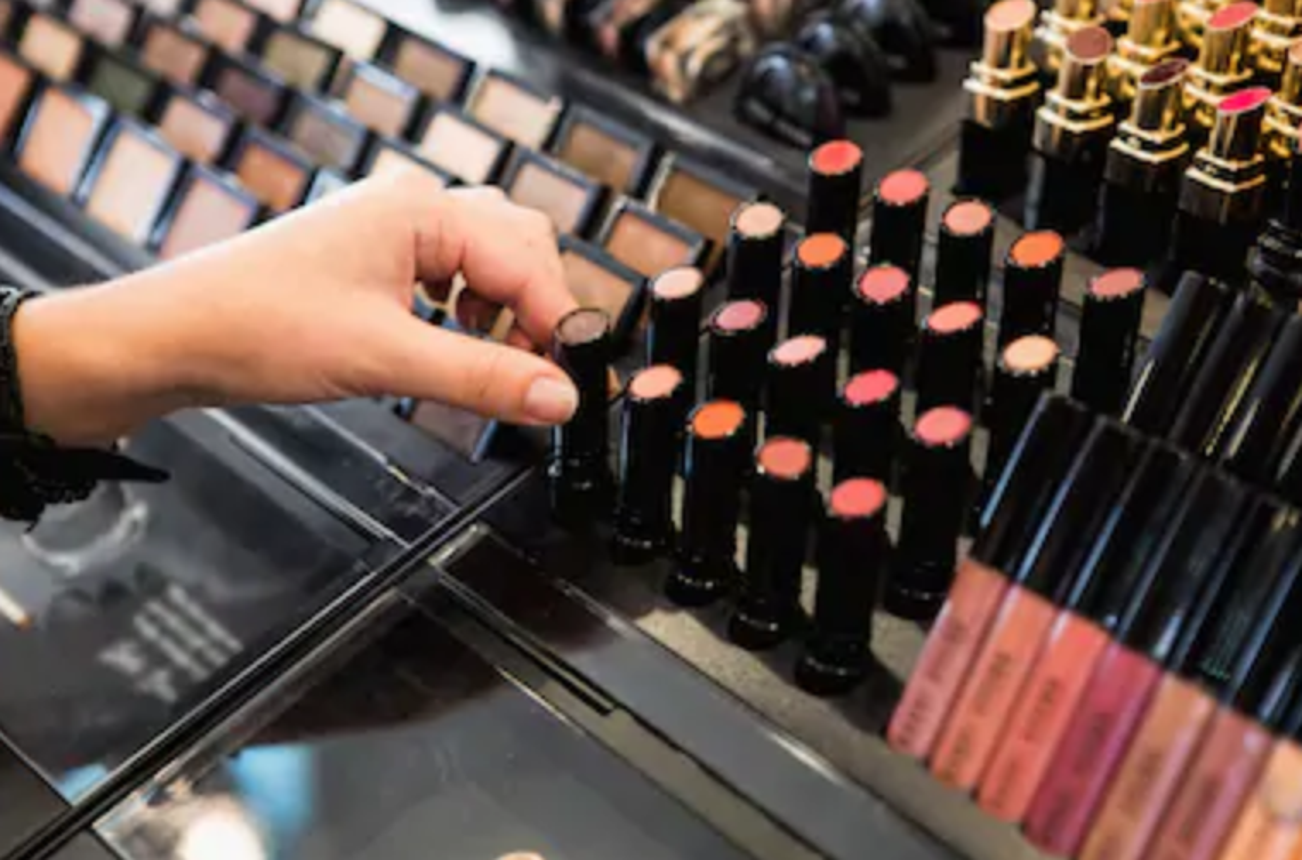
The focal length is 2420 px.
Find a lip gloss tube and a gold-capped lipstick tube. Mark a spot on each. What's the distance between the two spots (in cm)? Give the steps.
Lip gloss tube: at (1080, 634), depth ≈ 63.4 cm
Gold-capped lipstick tube: at (1071, 137), depth ≈ 79.1 cm
Gap across the image ≈ 15.1 cm
Depth gap = 79.1 - 63.4 = 15.7 cm
Straight-line distance = sqrt(gap across the image^2 + depth gap^2) = sqrt(15.1^2 + 15.7^2) = 21.8 cm
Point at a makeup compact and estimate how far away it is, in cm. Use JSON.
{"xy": [131, 180], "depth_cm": 93.4}
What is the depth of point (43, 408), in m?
0.790
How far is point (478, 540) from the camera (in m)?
0.762
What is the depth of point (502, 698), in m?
0.718
